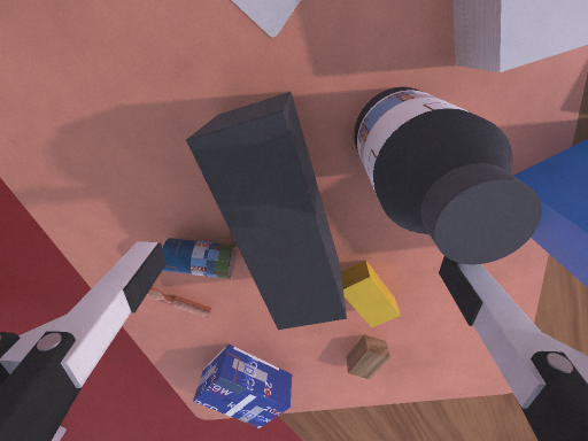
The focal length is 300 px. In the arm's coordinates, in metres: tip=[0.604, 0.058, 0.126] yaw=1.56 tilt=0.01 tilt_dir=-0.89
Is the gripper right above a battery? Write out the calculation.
Battery: pixel (199, 257)
Going straight down, the gripper lands at: (303, 201)
Gap right in the picture ≈ -0.074 m
Gap up in the picture ≈ -0.066 m
Picture right, in the arm's axes = (cos(yaw), sin(yaw)) = (cos(1.56), sin(1.56)) = (0.011, 1.000)
Picture up, in the arm's axes = (-sin(yaw), cos(yaw)) = (-1.000, 0.011)
Move = gap right × picture right + gap up × picture up = -0.074 × (0.011, 1.000) + (-0.066) × (-1.000, 0.011) = (0.065, -0.075) m
Target = tip + move = (0.604, 0.058) + (0.065, -0.075) = (0.669, -0.017) m
Length of the move = √(0.065² + (-0.075)²) = 0.099 m
Lined up (within 0.02 m)? 0.099 ≥ 0.02, so no
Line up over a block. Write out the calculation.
Block: pixel (273, 208)
Going straight down, the gripper lands at: (303, 201)
Gap right in the picture ≈ -0.015 m
Gap up in the picture ≈ -0.004 m
Picture right, in the arm's axes = (cos(yaw), sin(yaw)) = (cos(1.56), sin(1.56)) = (0.011, 1.000)
Picture up, in the arm's axes = (-sin(yaw), cos(yaw)) = (-1.000, 0.011)
Move = gap right × picture right + gap up × picture up = -0.015 × (0.011, 1.000) + (-0.004) × (-1.000, 0.011) = (0.004, -0.015) m
Target = tip + move = (0.604, 0.058) + (0.004, -0.015) = (0.608, 0.043) m
Length of the move = √(0.004² + (-0.015)²) = 0.016 m
Lined up already (within 0.02 m)? 0.016 < 0.02, so yes
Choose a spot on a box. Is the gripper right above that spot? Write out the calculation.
Box: pixel (244, 387)
Going straight down, the gripper lands at: (303, 201)
Gap right in the picture ≈ -0.051 m
Gap up in the picture ≈ -0.209 m
Picture right, in the arm's axes = (cos(yaw), sin(yaw)) = (cos(1.56), sin(1.56)) = (0.011, 1.000)
Picture up, in the arm's axes = (-sin(yaw), cos(yaw)) = (-1.000, 0.011)
Move = gap right × picture right + gap up × picture up = -0.051 × (0.011, 1.000) + (-0.209) × (-1.000, 0.011) = (0.208, -0.053) m
Target = tip + move = (0.604, 0.058) + (0.208, -0.053) = (0.812, 0.005) m
Length of the move = √(0.208² + (-0.053)²) = 0.215 m
Lined up (within 0.02 m)? 0.215 ≥ 0.02, so no
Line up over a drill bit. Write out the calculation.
Drill bit: pixel (180, 303)
Going straight down, the gripper lands at: (303, 201)
Gap right in the picture ≈ -0.107 m
Gap up in the picture ≈ -0.130 m
Picture right, in the arm's axes = (cos(yaw), sin(yaw)) = (cos(1.56), sin(1.56)) = (0.011, 1.000)
Picture up, in the arm's axes = (-sin(yaw), cos(yaw)) = (-1.000, 0.011)
Move = gap right × picture right + gap up × picture up = -0.107 × (0.011, 1.000) + (-0.130) × (-1.000, 0.011) = (0.129, -0.108) m
Target = tip + move = (0.604, 0.058) + (0.129, -0.108) = (0.733, -0.050) m
Length of the move = √(0.129² + (-0.108)²) = 0.168 m
Lined up already (within 0.02 m)? 0.168 ≥ 0.02, so no
